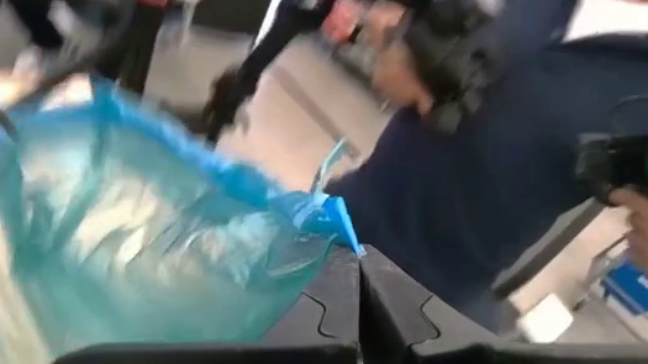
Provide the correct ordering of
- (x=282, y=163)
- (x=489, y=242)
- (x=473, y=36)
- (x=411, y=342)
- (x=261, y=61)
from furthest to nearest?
1. (x=282, y=163)
2. (x=261, y=61)
3. (x=489, y=242)
4. (x=473, y=36)
5. (x=411, y=342)

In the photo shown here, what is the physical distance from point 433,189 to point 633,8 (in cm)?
38.4

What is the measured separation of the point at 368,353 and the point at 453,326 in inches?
1.10

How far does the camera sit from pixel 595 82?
57.6 centimetres

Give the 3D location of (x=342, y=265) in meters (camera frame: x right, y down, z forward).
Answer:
(0.004, 0.019, 0.088)

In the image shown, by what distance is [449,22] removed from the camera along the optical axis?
1.746 ft

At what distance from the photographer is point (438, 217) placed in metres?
0.687

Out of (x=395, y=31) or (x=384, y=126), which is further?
(x=384, y=126)

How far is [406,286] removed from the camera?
0.077 metres

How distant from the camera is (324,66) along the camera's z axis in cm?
367.2

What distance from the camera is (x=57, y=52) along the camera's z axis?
1.656 m

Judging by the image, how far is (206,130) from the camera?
0.956 m

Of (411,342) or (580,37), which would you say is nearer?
(411,342)

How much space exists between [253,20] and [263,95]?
718 millimetres

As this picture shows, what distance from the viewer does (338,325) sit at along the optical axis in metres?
0.062

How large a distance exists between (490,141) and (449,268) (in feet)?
0.772

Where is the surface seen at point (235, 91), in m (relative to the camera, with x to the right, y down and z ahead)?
(-0.199, -0.201, 0.900)

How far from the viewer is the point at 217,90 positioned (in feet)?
3.049

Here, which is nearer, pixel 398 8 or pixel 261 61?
pixel 398 8

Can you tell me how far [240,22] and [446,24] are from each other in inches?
110.41

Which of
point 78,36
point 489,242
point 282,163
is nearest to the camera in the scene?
point 489,242

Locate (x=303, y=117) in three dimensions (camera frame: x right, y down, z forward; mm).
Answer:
(-146, -444, 2795)

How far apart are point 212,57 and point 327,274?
9.997 ft
